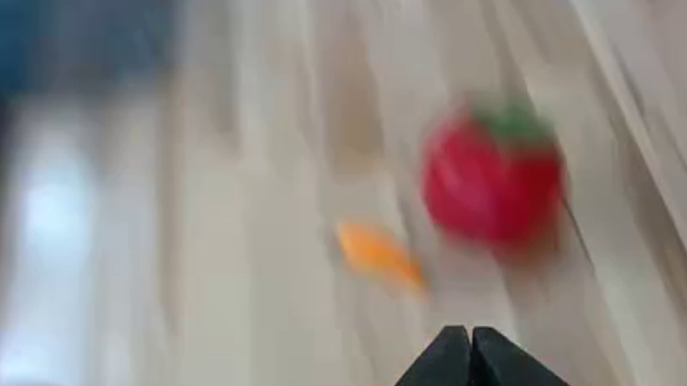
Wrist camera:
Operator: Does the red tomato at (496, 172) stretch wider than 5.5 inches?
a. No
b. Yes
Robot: a
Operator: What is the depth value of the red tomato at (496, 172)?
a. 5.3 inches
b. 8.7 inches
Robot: b
